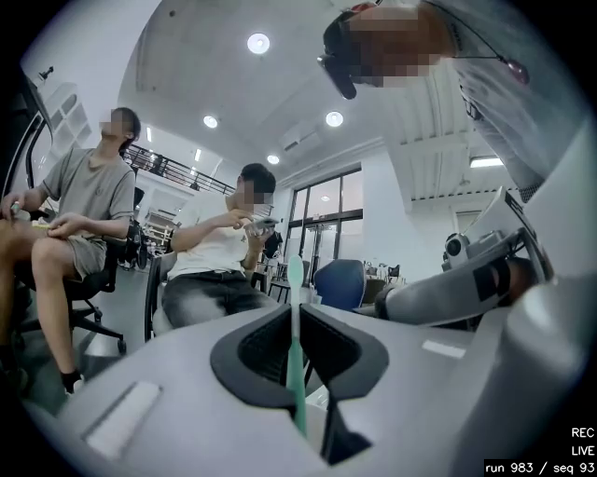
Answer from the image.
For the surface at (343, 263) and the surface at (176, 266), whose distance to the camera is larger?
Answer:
The surface at (343, 263).
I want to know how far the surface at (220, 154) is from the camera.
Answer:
16.8 feet.
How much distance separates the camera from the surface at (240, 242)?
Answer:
2.3 feet.
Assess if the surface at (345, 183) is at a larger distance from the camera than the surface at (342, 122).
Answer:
Yes.
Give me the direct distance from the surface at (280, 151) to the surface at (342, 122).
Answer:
9.3 feet.
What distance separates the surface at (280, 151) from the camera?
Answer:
18.1 feet.
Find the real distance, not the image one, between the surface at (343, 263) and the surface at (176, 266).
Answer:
3.7 feet.
